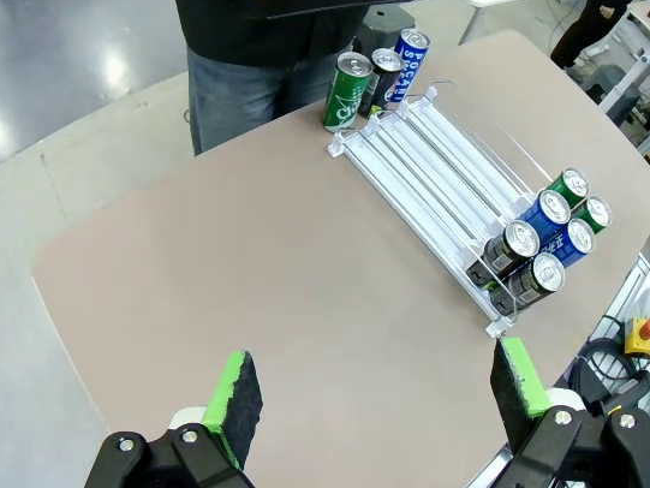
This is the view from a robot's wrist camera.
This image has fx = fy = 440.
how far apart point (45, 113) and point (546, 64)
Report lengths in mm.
~1929 mm

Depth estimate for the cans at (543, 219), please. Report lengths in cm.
Maybe 52.5 cm.

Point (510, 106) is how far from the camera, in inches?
32.1 in, roughly.

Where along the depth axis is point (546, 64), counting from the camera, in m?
Roughly 0.932 m from the viewpoint.

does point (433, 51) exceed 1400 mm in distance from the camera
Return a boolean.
True

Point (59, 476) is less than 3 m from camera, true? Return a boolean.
True

